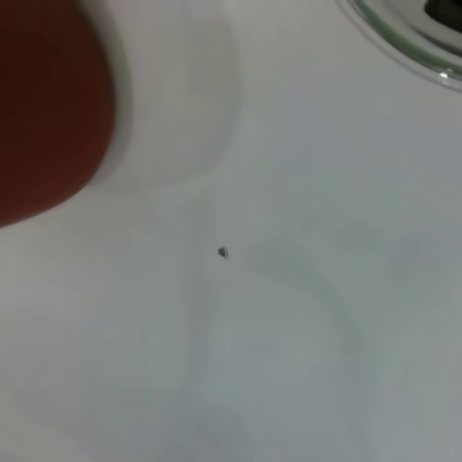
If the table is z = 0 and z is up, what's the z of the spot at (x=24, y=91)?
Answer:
approximately 4.5 cm
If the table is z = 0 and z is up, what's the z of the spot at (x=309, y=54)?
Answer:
approximately 0.0 cm
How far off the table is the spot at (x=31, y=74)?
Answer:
approximately 4.1 cm
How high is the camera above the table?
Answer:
approximately 22.2 cm
